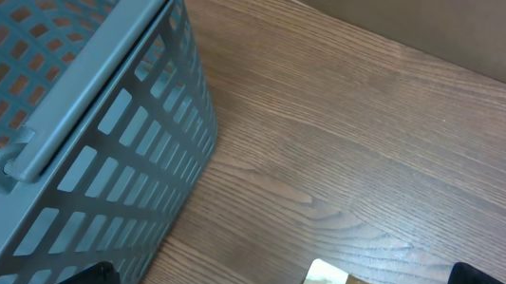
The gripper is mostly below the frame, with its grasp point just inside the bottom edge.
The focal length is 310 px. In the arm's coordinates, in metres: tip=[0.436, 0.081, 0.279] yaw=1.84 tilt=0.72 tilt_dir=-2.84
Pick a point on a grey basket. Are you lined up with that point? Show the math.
Grey basket: at (91, 175)
Where the gripper would land if it went straight down: (282, 262)
Gap right in the image ≈ -0.114 m
Gap up in the image ≈ 0.053 m
Image right, in the arm's axes = (cos(yaw), sin(yaw)) = (cos(1.84), sin(1.84)) = (-0.266, 0.964)
Image up, in the arm's axes = (-sin(yaw), cos(yaw)) = (-0.964, -0.266)
Move = gap right × image right + gap up × image up = -0.114 × (-0.266, 0.964) + 0.053 × (-0.964, -0.266) = (-0.021, -0.124) m
New position = tip + move = (0.436, 0.081) + (-0.021, -0.124) = (0.415, -0.043) m
Length of the move = √((-0.021)² + (-0.124)²) = 0.126 m
Lined up (within 0.02 m)? 0.126 ≥ 0.02, so no
